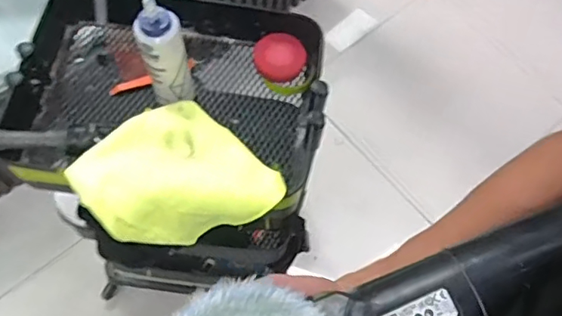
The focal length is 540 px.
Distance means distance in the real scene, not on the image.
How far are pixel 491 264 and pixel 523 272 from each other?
0.018 meters

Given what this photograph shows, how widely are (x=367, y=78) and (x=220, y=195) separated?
1.276 meters

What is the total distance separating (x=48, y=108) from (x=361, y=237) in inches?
39.31

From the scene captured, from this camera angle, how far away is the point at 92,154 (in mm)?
690

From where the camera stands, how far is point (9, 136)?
0.697m

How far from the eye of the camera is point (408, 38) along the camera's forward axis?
1.794 m

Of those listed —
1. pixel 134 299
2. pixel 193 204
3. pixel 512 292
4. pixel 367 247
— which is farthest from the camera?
pixel 367 247

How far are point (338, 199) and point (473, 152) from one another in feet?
2.359

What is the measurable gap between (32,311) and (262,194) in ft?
3.132

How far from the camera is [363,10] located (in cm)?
191.1

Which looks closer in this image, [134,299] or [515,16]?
[134,299]

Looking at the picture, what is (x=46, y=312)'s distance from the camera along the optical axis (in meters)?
1.370

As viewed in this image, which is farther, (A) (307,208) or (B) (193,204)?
(A) (307,208)

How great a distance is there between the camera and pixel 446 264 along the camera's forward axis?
0.348m

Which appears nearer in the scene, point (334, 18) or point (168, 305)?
point (168, 305)

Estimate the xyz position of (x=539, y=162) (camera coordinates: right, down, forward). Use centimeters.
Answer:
(19.0, 0.3, 39.9)

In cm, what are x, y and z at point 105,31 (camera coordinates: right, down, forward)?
(-29.4, -21.2, 91.2)

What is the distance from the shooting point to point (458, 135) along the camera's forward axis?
200.3 centimetres

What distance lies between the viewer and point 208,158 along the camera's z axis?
0.730 metres

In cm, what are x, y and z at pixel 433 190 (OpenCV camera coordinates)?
(57.6, 12.1, 204.9)

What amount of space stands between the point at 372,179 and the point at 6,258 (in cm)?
105.0

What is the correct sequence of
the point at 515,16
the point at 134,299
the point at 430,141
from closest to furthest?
1. the point at 134,299
2. the point at 515,16
3. the point at 430,141

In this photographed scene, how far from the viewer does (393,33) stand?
1777 mm
